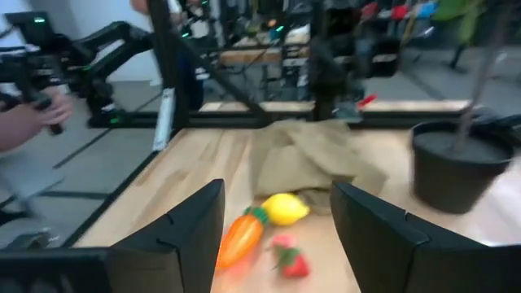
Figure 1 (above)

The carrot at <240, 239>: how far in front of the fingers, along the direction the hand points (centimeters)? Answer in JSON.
{"estimate_cm": 15.8}
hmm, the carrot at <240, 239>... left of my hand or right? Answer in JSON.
{"estimate": "left"}
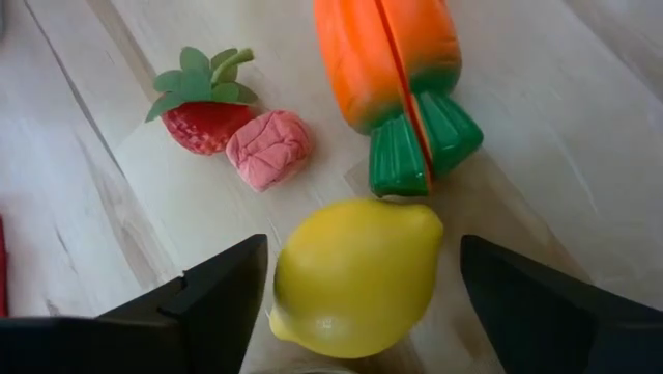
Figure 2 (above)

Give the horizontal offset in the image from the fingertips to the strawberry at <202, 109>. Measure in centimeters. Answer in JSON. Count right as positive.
{"right_cm": -6.0}
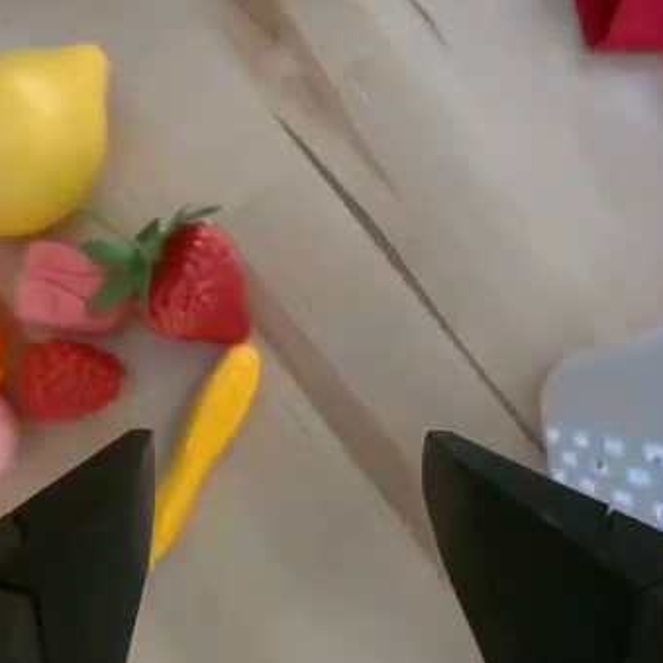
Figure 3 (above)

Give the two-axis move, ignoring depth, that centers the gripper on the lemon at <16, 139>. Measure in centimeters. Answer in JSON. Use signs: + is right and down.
{"right_cm": -6.7, "down_cm": -4.9}
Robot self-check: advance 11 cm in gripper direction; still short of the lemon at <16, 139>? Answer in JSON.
{"estimate": false}
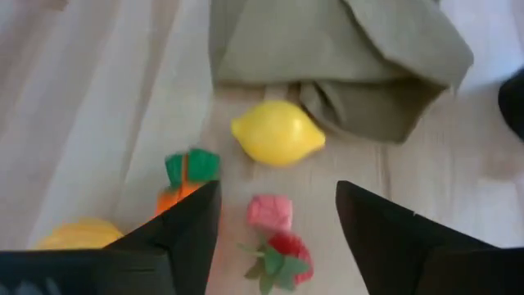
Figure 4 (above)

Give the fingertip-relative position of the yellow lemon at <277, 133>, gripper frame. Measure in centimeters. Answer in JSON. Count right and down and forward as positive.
{"right_cm": -0.1, "down_cm": -0.6, "forward_cm": 6.0}
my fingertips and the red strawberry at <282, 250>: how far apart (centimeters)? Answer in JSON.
{"estimate_cm": 5.7}
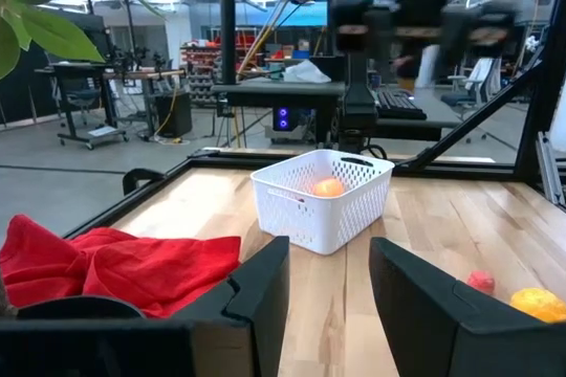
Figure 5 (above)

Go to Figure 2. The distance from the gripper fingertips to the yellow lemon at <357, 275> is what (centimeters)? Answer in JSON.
{"estimate_cm": 1.4}
